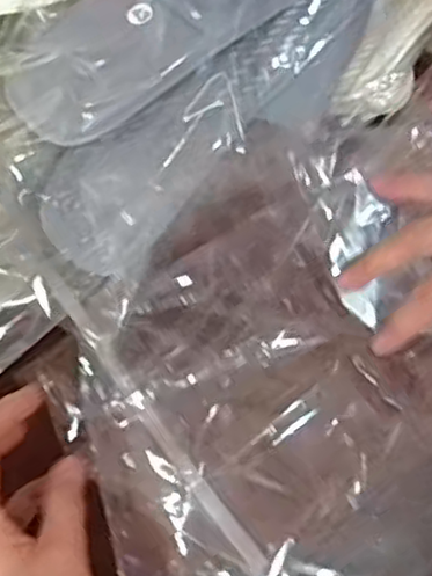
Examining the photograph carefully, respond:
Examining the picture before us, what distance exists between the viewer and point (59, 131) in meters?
0.39

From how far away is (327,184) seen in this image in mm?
404

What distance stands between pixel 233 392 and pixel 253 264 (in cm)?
6.8

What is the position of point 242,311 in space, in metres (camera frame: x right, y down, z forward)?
(0.015, 0.013, 0.401)

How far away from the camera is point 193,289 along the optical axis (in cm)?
39.8

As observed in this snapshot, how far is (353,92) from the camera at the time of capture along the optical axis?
1.378ft

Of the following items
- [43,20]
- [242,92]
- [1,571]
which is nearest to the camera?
[1,571]

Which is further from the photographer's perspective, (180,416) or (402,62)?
(402,62)

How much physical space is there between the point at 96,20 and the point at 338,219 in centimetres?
15.7

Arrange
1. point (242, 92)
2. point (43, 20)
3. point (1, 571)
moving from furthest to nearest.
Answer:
point (43, 20) > point (242, 92) > point (1, 571)

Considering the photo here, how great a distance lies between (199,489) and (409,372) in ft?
0.42

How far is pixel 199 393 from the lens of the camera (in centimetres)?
39.5

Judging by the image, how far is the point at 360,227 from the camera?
39.2cm

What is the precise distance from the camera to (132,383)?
385 mm

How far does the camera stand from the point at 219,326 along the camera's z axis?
1.308 feet

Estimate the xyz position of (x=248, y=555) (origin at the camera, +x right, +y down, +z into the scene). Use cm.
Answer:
(1.6, 13.4, 36.7)

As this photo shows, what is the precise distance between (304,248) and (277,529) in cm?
14.6

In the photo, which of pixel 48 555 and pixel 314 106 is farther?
pixel 314 106

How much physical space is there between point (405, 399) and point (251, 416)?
0.08 metres

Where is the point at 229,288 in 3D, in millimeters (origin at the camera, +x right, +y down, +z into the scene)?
(8, 1, 400)

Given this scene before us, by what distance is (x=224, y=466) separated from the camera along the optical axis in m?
0.39

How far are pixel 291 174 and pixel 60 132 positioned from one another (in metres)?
0.12
